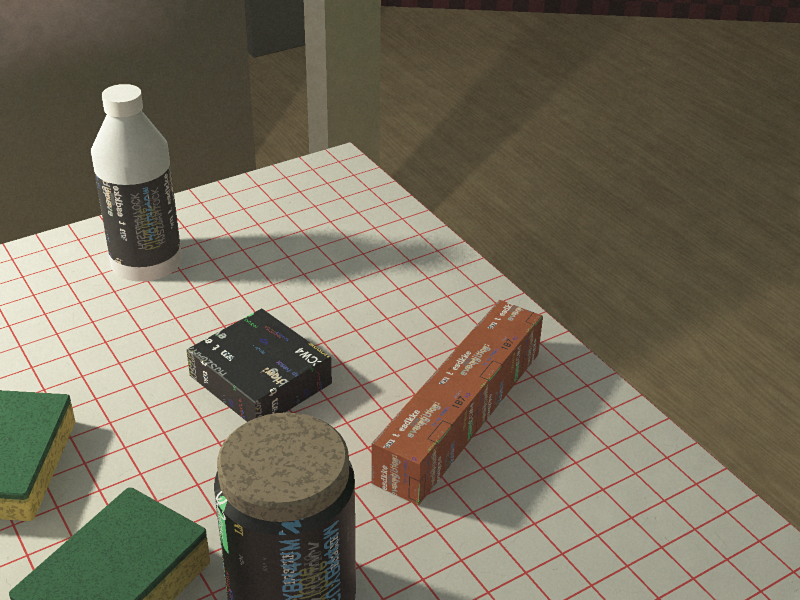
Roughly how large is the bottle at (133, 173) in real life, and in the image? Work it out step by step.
True size ≈ 16.6 cm
Edges: (119, 85), (151, 280)
Apparent size = sqrt((151 - 119)^2 + (280 - 85)^2) = 198 px
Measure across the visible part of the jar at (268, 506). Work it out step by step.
True size ≈ 7.6 cm
Edges: (216, 506), (354, 506)
Apparent size = 354 - 216 = 138 px
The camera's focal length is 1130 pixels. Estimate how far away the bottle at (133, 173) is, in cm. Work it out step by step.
Distance from the camera = focal length * true size / apparent size = 1130 * 16.6 / 198 = 94.7 cm
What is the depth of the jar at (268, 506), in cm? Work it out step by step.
Distance from the camera = focal length * true size / apparent size = 1130 * 7.6 / 138 = 62.2 cm
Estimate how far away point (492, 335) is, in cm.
84.0
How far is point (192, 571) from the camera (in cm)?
70.1
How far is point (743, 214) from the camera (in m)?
2.759
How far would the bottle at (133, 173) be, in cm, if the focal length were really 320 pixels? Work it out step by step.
Distance from the camera = focal length * true size / apparent size = 320 * 16.6 / 198 = 26.8 cm
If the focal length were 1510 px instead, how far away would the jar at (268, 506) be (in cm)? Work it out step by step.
Distance from the camera = focal length * true size / apparent size = 1510 * 7.6 / 138 = 83.2 cm
